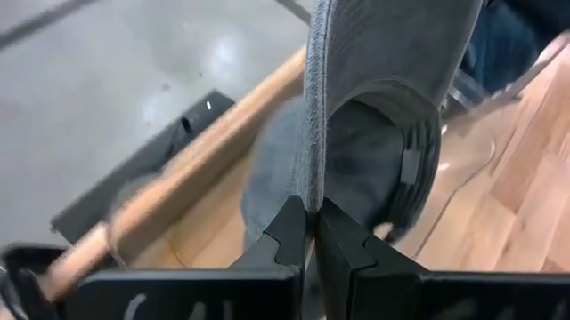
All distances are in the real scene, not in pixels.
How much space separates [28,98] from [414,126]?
1538 millimetres

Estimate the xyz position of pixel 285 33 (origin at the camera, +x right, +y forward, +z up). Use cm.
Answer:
(-1.0, 151.4, 68.2)

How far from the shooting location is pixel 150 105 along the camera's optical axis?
123.7 cm

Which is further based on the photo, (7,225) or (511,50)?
(7,225)

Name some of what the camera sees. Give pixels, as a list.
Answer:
- crown (357, 169)

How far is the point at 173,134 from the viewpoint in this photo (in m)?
0.665

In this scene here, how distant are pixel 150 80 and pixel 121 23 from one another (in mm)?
379

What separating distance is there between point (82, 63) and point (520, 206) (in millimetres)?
1594

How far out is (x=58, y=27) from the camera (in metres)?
1.330

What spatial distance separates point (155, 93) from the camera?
1.261m

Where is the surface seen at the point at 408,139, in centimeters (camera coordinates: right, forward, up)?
(7.6, 18.0, 1.5)

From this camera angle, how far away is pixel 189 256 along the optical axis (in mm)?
269

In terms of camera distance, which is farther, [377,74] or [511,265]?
[511,265]

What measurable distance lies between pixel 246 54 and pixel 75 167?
0.884 m

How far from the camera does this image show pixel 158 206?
26.6cm

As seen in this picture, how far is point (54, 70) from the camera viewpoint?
1240mm

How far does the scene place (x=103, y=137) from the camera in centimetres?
115.5

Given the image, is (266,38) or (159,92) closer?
(159,92)
